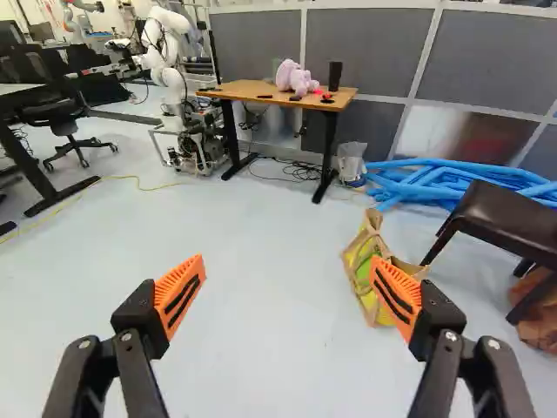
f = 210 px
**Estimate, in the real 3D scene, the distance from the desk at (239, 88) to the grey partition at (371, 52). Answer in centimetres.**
91 cm

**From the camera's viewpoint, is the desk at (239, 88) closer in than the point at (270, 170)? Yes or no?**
Yes

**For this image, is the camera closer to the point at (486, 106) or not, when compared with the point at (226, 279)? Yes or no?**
No

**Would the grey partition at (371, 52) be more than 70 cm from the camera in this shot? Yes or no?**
Yes

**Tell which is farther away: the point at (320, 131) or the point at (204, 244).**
The point at (320, 131)

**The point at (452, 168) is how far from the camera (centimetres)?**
153 cm

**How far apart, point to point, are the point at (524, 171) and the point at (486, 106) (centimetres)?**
55 cm

